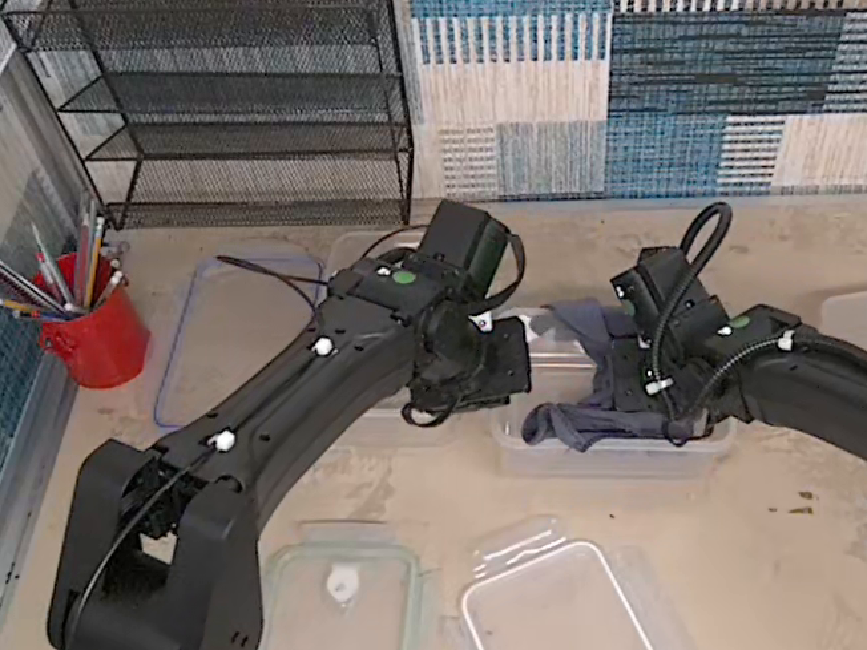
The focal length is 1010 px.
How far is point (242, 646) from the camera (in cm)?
52.9
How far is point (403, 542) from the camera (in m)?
0.95
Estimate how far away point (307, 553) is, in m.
0.94
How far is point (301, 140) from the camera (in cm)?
118.2
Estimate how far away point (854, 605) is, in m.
0.91
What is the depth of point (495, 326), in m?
0.84
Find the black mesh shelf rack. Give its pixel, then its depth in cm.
(254, 76), 112.2 cm
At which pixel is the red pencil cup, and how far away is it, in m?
(103, 346), 1.026 m
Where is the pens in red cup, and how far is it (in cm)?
(72, 299), 104.2 cm
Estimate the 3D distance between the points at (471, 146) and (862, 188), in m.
0.49
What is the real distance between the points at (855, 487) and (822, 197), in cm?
41.5
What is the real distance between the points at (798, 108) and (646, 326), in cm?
49.6
